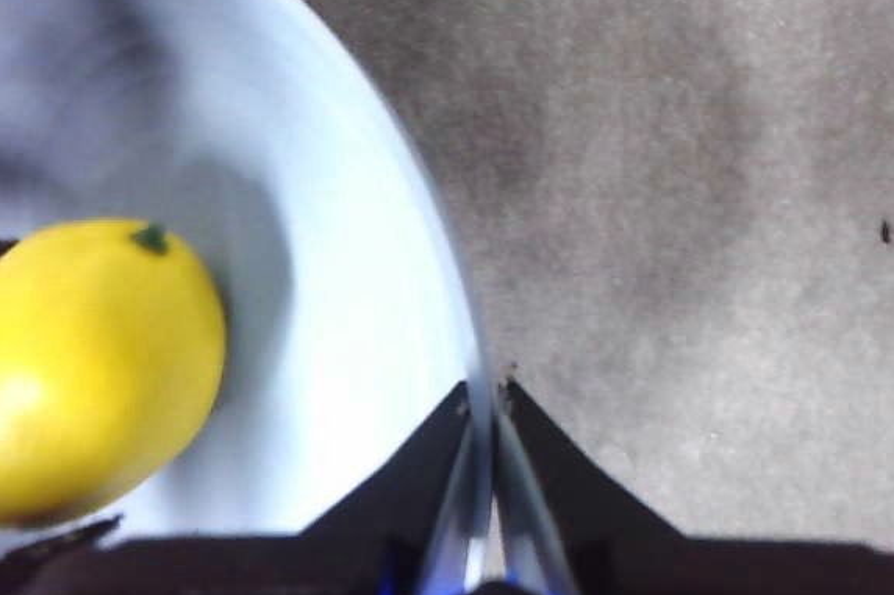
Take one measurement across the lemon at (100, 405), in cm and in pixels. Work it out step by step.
True span ≈ 6.8 cm
Edges: (100, 220), (100, 509)
Span in pixels = 509 − 220 = 289 px
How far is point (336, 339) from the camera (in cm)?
16.8
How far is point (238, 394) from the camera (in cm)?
18.6
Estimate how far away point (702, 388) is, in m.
0.20
